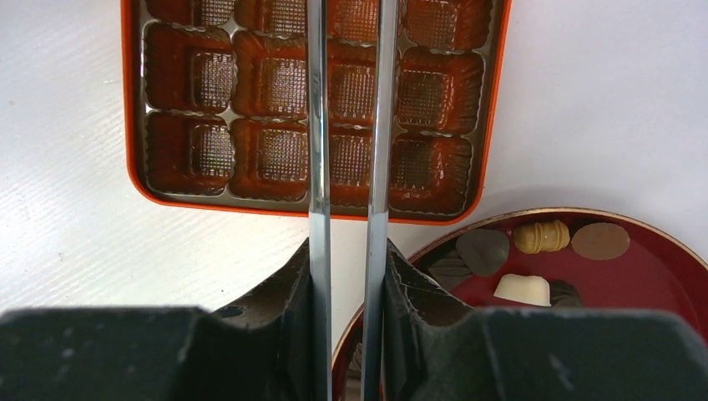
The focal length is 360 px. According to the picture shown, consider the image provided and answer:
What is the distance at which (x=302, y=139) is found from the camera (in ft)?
0.694

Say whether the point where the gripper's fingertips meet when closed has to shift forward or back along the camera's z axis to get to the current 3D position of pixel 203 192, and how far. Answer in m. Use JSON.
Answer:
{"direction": "forward", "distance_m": 0.045}

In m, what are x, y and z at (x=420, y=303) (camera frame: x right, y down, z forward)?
(0.015, 0.022, 0.079)

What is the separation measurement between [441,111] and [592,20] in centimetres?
12.4

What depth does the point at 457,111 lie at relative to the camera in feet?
0.648

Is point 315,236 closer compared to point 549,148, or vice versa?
point 315,236

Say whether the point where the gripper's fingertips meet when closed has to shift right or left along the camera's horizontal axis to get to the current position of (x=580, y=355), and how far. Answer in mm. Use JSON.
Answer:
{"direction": "right", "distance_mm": 22}

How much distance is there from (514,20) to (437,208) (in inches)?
5.28

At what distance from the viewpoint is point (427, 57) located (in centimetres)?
19.3

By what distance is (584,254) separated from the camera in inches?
9.29

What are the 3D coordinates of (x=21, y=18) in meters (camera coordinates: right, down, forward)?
(-0.201, -0.111, 0.218)

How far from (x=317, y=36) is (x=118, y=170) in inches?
8.23

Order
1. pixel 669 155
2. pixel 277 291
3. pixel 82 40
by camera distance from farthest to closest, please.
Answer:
pixel 669 155, pixel 82 40, pixel 277 291

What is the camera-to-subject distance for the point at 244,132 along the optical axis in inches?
7.67

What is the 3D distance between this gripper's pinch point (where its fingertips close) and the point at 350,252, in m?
0.104

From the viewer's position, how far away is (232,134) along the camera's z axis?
0.189m

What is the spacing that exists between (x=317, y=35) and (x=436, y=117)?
12.9cm

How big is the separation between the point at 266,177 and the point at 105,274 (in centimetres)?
14.6

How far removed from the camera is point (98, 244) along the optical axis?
9.68 inches

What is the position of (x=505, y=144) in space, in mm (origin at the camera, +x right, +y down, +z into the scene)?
(103, -39, 241)

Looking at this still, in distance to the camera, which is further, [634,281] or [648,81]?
[634,281]

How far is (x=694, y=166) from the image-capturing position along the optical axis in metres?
0.248

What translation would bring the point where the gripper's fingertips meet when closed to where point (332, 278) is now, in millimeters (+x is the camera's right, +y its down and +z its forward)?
(-12, 38, 106)

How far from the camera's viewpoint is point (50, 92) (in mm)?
227

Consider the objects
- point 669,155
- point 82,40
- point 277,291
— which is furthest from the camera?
point 669,155

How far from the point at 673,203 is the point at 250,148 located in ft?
0.950
